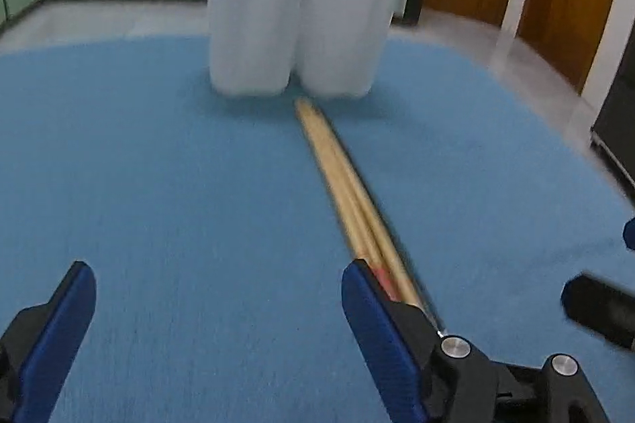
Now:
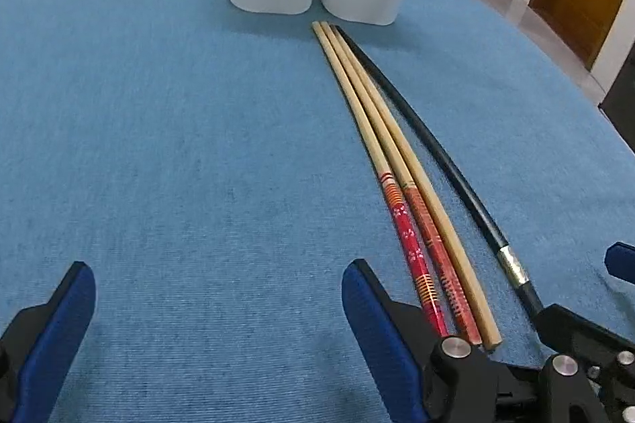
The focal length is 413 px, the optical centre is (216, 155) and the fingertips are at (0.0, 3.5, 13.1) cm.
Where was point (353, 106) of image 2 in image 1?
[331, 189]
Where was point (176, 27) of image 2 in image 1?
[161, 113]
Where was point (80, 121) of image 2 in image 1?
[74, 196]
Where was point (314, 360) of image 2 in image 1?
out of view
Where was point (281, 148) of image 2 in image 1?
[262, 233]
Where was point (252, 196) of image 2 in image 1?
[232, 278]
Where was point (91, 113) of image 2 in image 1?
[84, 191]
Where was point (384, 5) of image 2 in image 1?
[359, 76]
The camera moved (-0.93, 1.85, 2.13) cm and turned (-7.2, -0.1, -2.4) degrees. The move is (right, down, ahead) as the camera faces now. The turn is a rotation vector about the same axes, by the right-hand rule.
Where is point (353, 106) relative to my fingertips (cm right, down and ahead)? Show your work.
Match in image 1: (331, 189)
Lens distortion: too large to triangulate
Estimated depth ≈ 21.8 cm
Right of the camera ≈ 7.6 cm
Down from the camera ≈ -2.7 cm
From the fingertips = (right, down, depth) - fingertips = (7.6, -2.7, 21.8) - (0.0, 3.5, 13.1) = (7.6, -6.2, 8.7) cm
Would the fingertips close on that exact spot? no
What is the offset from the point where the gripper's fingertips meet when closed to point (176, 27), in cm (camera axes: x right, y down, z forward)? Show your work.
Match in image 1: (161, 113)
Lens distortion: too large to triangulate
Estimated depth ≈ 27.0 cm
Right of the camera ≈ -2.7 cm
Down from the camera ≈ -8.7 cm
From the fingertips = (right, down, depth) - fingertips = (-2.7, -8.7, 27.0) - (0.0, 3.5, 13.1) = (-2.7, -12.2, 13.9) cm
Would the fingertips close on that exact spot? no
